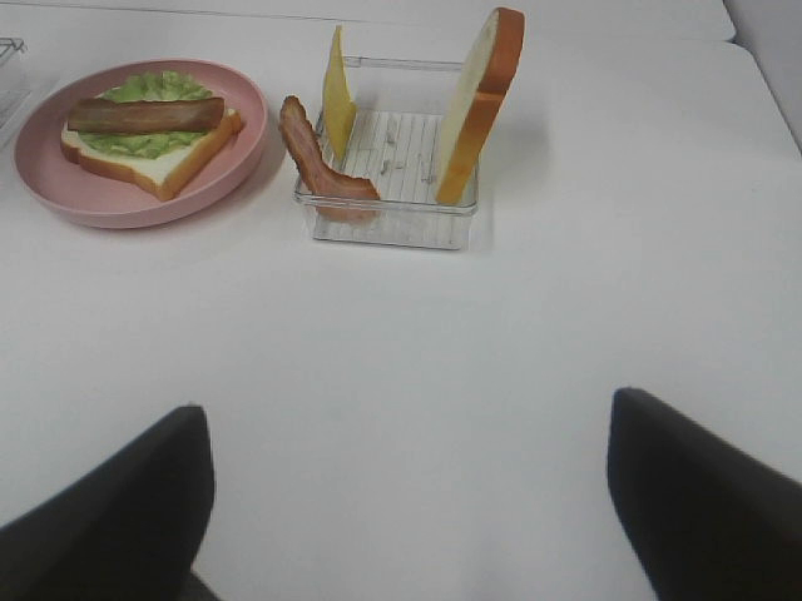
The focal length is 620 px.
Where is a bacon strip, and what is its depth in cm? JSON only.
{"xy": [98, 115], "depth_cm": 53.5}
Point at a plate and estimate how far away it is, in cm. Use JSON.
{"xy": [88, 199], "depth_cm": 51.2}
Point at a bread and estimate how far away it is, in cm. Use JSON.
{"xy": [491, 63], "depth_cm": 41.8}
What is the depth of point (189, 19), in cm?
70.4
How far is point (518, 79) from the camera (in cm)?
62.8
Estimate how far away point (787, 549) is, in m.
0.07
